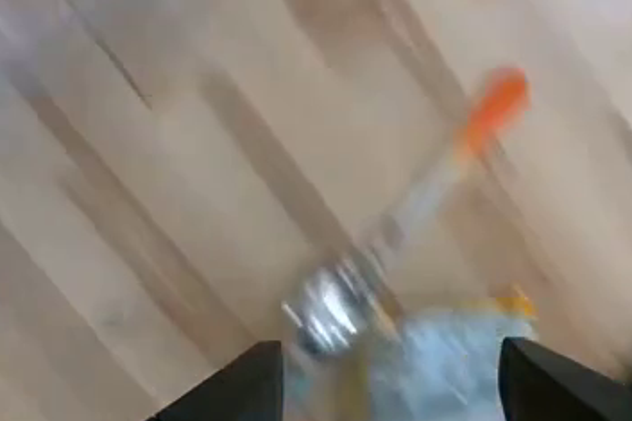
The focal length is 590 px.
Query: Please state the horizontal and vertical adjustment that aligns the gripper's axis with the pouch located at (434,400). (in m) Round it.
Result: 0.04 m right and 0.13 m down
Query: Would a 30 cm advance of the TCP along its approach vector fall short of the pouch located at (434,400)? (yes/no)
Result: no
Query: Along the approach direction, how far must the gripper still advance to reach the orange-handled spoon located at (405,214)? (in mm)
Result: 216 mm
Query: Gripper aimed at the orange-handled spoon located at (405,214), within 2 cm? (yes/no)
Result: no
